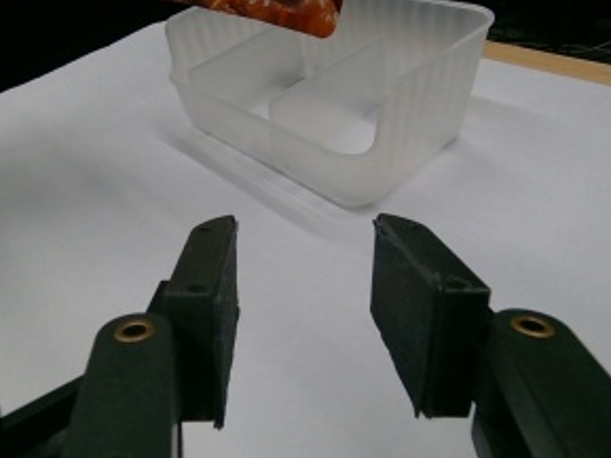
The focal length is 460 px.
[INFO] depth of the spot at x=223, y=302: 3 in
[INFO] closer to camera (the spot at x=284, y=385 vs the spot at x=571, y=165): the spot at x=284, y=385
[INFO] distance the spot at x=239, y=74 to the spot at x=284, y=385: 11 in
